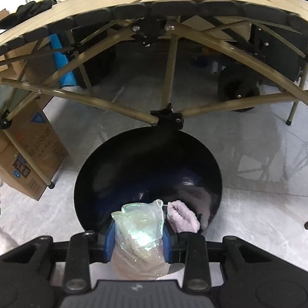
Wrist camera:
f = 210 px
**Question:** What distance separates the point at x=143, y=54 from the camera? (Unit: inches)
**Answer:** Maybe 47.3 inches.

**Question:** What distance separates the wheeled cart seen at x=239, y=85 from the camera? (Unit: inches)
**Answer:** Maybe 26.8 inches.

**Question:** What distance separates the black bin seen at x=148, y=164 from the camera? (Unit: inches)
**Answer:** Maybe 15.6 inches.

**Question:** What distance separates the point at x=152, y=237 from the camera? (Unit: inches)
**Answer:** Maybe 4.7 inches.

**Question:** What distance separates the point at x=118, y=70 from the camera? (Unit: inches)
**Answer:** Maybe 43.0 inches.

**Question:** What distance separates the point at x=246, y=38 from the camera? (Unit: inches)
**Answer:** Maybe 23.3 inches.

